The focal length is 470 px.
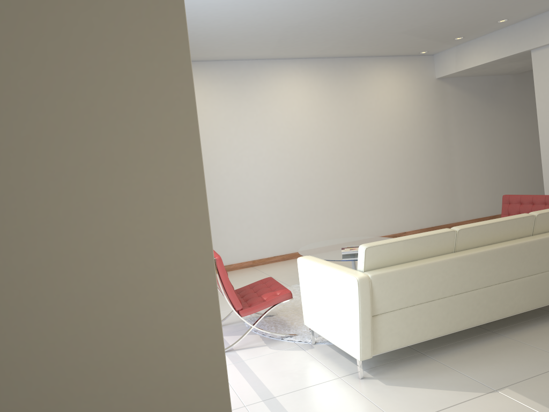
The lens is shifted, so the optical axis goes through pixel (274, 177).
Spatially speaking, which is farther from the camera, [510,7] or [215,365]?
[510,7]

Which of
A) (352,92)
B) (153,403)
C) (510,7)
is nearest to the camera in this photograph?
(153,403)

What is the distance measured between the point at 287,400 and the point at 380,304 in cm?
87

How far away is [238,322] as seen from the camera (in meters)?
4.76

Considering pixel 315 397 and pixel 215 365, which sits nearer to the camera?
pixel 215 365

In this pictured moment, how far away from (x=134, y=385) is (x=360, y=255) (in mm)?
2290

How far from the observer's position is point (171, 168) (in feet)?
3.77

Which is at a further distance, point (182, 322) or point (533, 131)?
point (533, 131)

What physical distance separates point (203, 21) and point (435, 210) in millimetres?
5513

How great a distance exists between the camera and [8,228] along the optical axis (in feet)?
3.35

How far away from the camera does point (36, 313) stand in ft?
3.40

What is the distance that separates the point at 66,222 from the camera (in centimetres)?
106

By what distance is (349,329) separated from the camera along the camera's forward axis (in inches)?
128

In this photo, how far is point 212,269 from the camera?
1.18 m

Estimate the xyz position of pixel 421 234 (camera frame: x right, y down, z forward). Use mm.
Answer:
(1038, 402, 3361)

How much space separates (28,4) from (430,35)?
6971 mm

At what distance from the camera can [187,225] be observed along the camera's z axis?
116 centimetres

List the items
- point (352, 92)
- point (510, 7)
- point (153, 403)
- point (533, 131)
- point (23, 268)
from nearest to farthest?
point (23, 268), point (153, 403), point (510, 7), point (352, 92), point (533, 131)

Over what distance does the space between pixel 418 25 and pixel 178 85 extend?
6.04 m

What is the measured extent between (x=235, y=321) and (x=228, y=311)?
0.39 meters

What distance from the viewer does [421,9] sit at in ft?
18.8

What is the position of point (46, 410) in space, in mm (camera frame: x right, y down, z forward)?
(-500, 510, 1043)

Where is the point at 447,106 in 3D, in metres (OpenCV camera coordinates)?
(3.18, -1.31, 8.74)
